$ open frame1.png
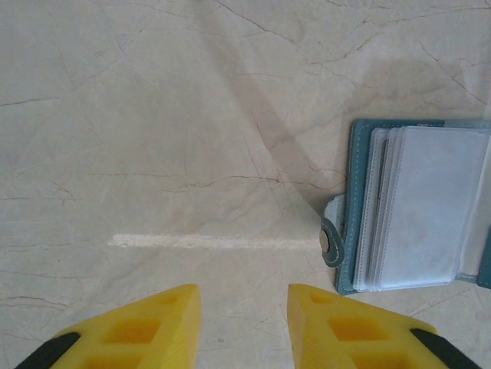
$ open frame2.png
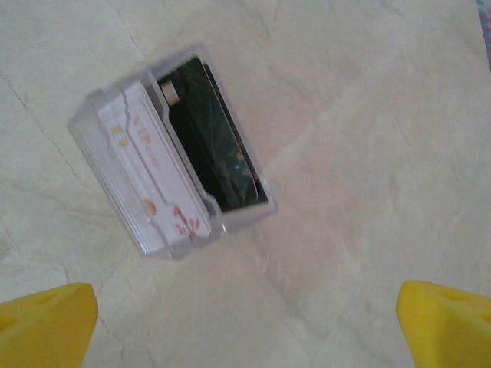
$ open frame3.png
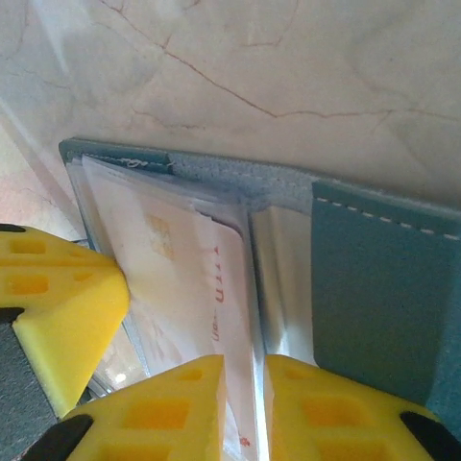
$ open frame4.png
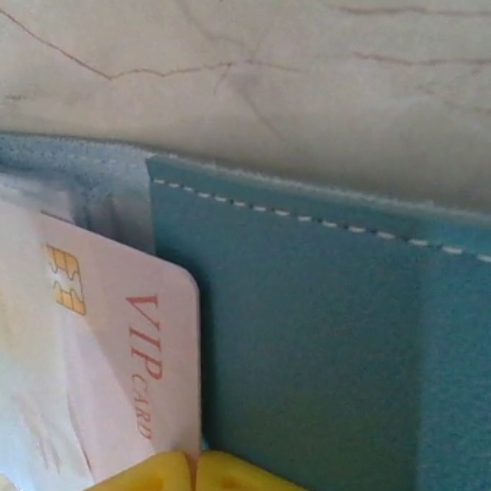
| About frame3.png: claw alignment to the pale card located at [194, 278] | Left by 1.2cm and up by 2.2cm |
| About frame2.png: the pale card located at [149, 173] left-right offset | Left by 5.6cm |
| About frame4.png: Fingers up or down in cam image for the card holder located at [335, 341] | Up |
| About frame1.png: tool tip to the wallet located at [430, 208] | 13.4cm |
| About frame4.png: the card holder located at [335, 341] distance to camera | 6.7cm |
